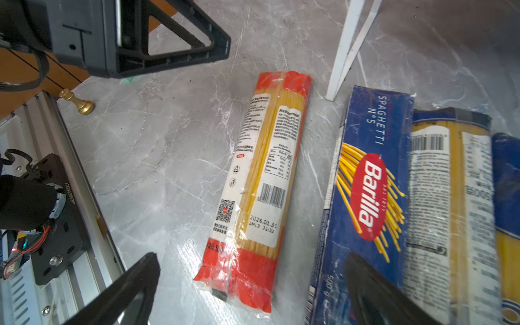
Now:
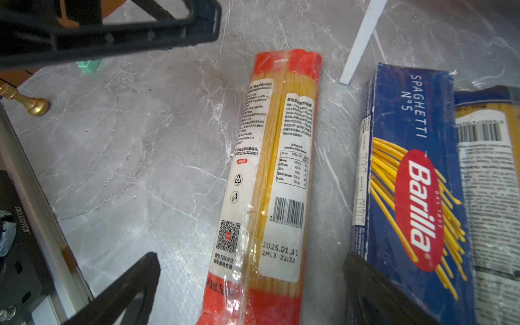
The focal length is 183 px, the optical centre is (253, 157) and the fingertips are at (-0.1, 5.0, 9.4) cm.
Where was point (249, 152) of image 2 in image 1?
[246, 149]
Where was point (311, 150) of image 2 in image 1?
[295, 151]
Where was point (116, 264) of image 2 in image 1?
[138, 231]
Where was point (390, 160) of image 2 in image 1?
[352, 160]
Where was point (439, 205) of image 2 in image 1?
[385, 195]
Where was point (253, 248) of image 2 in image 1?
[243, 219]
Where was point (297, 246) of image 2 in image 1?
[277, 221]
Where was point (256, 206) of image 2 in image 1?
[248, 189]
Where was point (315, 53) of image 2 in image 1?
[306, 75]
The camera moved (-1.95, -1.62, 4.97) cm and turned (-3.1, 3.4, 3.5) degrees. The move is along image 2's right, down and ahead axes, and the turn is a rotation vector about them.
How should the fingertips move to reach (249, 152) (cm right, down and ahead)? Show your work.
Same point in image 1: (246, 149)
Lens distortion: small
Without the rotation = (246, 149) rotated by (3.1, -3.4, -3.5) degrees = (234, 140)
Parallax in x = 234 - 249 = -15 px
Pixels from centre = 234 - 253 = -19 px
Depth = (focal length × move right - pixels from centre × move ahead) / parallax = (183 × (-1.95) - (-19) × 4.97) / (-15) = (-356.85 - (-94.43)) / (-15) = -262.42 / (-15) = 17.5 cm
Right of the camera = (x - centre x) × depth / focal length = (249 - 253) × 17.5 / 183 = -0.4 cm
Down from the camera = (y - centre y) × depth / focal length = (152 - 157) × 17.5 / 183 = -0.5 cm
Offset = (right, down, depth) - fingertips = (-0.4, -0.5, 17.5) - (-0.1, 5.0, 9.4) = (-0.3, -5.5, 8.1) cm
Between the fingers? no
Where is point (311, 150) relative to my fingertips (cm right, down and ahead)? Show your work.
Same point in image 1: (295, 151)
Lens distortion: small
Without the rotation = (295, 151) rotated by (3.1, -3.4, -3.5) degrees = (283, 139)
Parallax in x = 283 - 311 = -28 px
Pixels from centre = 283 - 253 = 30 px
Depth = (focal length × move right - pixels from centre × move ahead) / parallax = (183 × (-1.95) - 30 × 4.97) / (-28) = (-356.85 - 149.1) / (-28) = -505.95 / (-28) = 18.1 cm
Right of the camera = (x - centre x) × depth / focal length = (311 - 253) × 18.1 / 183 = 5.7 cm
Down from the camera = (y - centre y) × depth / focal length = (150 - 157) × 18.1 / 183 = -0.7 cm
Offset = (right, down, depth) - fingertips = (5.7, -0.7, 18.1) - (-0.1, 5.0, 9.4) = (5.8, -5.7, 8.7) cm
Between the fingers? no
